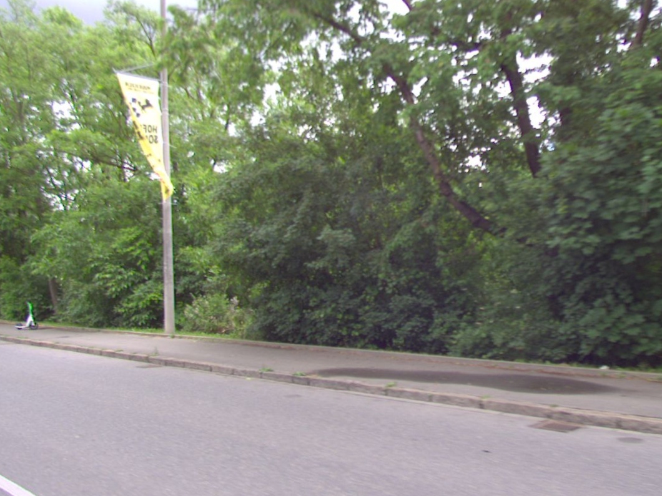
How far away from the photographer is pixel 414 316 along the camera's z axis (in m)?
12.9

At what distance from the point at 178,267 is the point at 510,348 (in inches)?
580

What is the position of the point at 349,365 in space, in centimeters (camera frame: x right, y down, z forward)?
(35, 208, 1123)

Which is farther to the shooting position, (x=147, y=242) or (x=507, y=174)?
(x=147, y=242)

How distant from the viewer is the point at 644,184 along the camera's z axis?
7.75 metres

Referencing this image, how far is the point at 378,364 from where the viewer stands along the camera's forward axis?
11.2 m

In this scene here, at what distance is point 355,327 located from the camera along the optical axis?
13.9m

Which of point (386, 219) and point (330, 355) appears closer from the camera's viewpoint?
point (330, 355)

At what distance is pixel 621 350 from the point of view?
30.6 feet

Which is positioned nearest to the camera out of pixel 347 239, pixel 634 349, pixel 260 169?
pixel 634 349

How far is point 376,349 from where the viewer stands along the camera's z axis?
1387 cm

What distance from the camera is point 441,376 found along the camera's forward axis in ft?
31.0

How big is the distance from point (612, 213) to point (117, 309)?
1875 cm

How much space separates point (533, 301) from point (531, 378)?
360 cm

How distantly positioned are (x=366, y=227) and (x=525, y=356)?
478 centimetres

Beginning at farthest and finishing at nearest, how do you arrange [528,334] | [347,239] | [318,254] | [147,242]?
[147,242], [318,254], [347,239], [528,334]

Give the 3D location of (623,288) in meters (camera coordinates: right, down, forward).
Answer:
(4.55, 0.61, 9.21)

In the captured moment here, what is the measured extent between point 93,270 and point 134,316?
3.03 m

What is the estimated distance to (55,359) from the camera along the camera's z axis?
15816 millimetres

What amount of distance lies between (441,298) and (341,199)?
3.03 m

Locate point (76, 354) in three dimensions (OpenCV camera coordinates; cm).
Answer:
(-659, 274, 1710)

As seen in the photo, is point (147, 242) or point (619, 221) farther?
point (147, 242)

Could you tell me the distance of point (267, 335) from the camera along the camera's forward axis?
17455 mm
